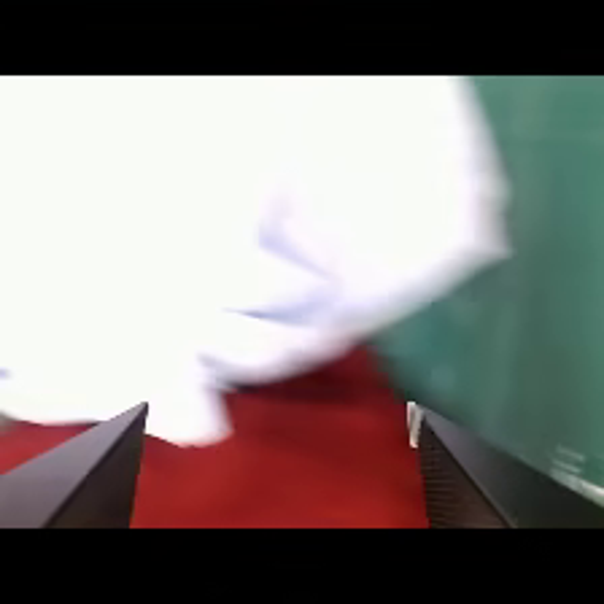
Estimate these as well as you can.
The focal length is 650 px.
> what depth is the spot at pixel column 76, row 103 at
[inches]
I'd estimate 13.1 in.
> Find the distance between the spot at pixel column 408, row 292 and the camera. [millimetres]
Estimated at 312 mm.
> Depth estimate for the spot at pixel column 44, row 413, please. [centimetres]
It's roughly 35.4 cm from the lens.
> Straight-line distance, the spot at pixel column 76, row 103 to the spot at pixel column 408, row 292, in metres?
Straight line: 0.194 m.
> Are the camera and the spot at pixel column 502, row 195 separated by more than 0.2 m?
yes
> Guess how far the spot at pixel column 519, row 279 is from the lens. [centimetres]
Somewhere near 30.0 cm.
